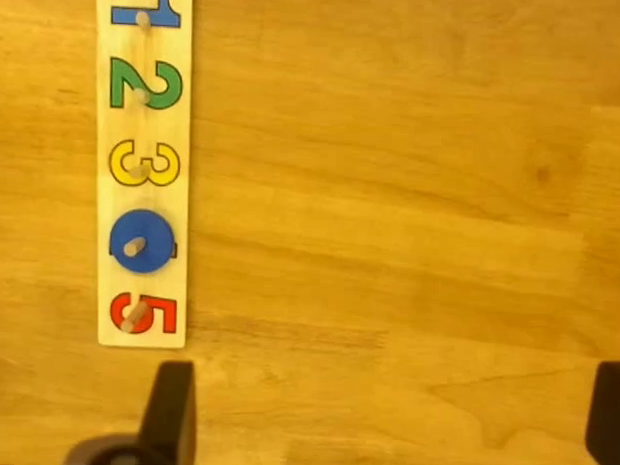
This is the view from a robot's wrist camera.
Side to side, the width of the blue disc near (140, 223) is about 39 millimetres.
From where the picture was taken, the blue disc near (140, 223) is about 444 millimetres away.
